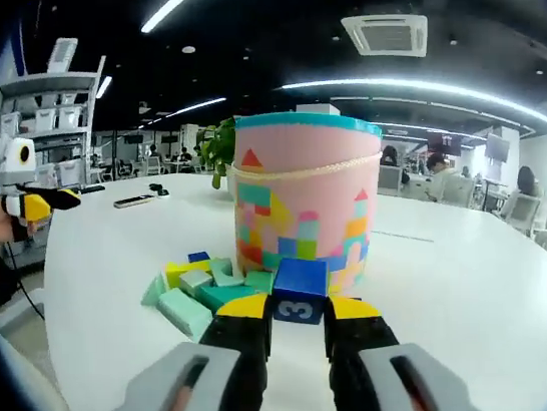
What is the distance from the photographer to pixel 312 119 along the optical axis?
182mm

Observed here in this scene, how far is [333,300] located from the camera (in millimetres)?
99

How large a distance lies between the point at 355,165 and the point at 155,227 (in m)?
0.437

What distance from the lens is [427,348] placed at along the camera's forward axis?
12.2 cm

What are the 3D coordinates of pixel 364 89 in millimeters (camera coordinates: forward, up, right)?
(3945, 2646, 2019)

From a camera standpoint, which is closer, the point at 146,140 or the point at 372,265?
the point at 372,265

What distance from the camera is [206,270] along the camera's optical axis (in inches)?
9.28

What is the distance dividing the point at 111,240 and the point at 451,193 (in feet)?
8.937

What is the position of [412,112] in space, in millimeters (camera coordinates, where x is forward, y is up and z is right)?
(4583, 2637, 3878)

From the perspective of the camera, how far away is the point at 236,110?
17.986 ft

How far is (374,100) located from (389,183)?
11.295 feet

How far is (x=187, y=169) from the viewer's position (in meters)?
5.761

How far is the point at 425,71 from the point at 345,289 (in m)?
4.000

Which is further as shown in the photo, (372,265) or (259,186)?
(372,265)

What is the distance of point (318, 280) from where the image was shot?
0.116 meters

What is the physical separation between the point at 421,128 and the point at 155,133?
793.0 centimetres

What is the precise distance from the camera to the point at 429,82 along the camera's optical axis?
100.97 inches

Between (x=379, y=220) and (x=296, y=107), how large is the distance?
5364mm

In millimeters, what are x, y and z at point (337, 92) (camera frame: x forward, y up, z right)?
(4378, 2719, 1489)

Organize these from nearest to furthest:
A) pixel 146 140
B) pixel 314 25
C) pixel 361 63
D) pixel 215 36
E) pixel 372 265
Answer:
pixel 372 265, pixel 314 25, pixel 215 36, pixel 361 63, pixel 146 140

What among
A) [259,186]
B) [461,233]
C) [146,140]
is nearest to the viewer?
[259,186]

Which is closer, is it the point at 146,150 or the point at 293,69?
the point at 293,69

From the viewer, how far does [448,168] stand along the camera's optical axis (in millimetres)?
1890
